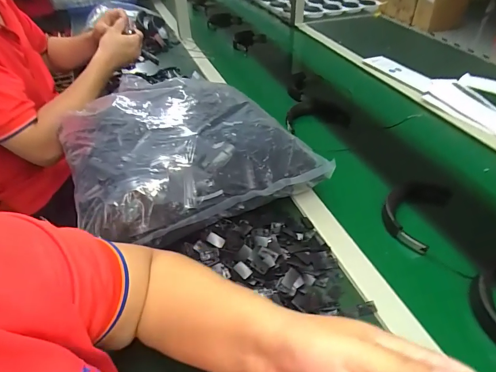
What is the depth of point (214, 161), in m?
0.477
